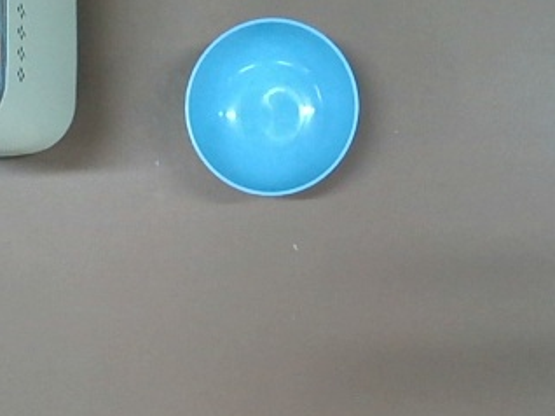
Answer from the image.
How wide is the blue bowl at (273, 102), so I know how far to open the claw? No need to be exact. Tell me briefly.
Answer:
Side to side, the width of the blue bowl at (273, 102) is about 137mm.
